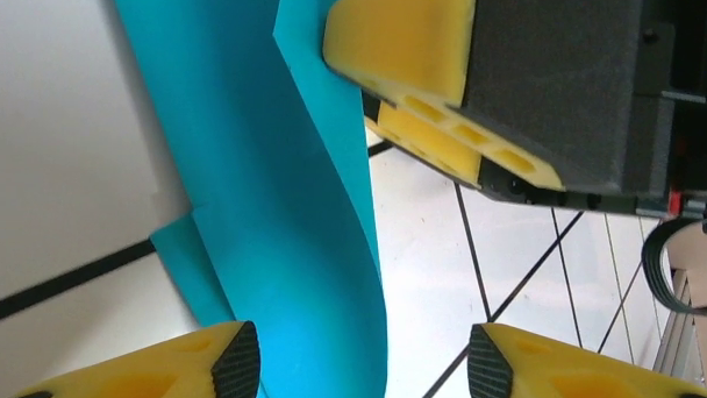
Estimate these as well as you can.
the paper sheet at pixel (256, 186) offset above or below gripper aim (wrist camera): up 1.4 cm
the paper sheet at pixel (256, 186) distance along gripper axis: 4.2 cm
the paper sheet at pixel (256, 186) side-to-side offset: left 2.9 cm
